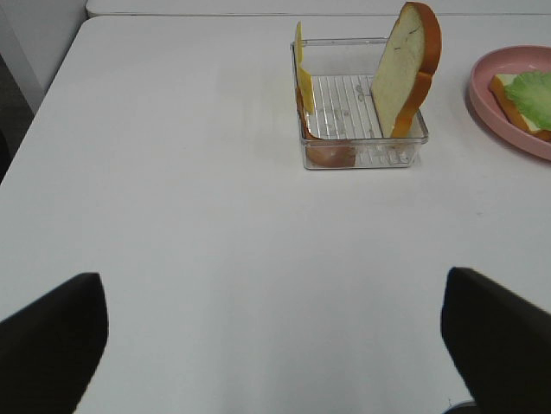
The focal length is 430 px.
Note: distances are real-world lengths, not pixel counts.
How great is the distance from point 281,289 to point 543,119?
362 mm

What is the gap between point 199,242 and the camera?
1.361 ft

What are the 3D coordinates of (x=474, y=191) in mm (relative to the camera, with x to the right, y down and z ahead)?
(212, -16, 458)

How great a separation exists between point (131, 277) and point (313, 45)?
1.237 feet

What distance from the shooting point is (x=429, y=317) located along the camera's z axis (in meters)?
0.372

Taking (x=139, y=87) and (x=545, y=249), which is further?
(x=139, y=87)

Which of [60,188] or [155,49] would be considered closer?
[60,188]

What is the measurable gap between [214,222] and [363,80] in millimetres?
300

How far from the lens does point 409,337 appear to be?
36.1cm

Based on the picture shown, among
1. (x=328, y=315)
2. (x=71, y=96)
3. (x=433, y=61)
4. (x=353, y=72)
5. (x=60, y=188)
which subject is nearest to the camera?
(x=328, y=315)

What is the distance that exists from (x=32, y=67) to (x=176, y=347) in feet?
1.353

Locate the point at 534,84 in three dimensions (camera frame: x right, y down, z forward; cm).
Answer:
(31.4, -14.8, 51.6)

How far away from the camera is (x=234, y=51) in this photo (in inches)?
24.26

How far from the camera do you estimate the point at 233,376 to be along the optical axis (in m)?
0.340

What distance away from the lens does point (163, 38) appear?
63.3 cm

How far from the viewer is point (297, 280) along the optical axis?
0.392m

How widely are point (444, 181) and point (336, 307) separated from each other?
0.198 metres

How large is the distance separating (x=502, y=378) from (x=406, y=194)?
0.374 meters

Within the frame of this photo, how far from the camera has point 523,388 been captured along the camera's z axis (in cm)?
8.9

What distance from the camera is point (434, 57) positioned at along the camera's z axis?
409 millimetres

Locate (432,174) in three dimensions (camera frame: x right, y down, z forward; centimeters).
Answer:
(17.3, -3.6, 47.4)

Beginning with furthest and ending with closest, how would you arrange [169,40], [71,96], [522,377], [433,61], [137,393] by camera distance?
[169,40] → [71,96] → [433,61] → [137,393] → [522,377]

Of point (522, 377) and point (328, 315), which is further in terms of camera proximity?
point (328, 315)
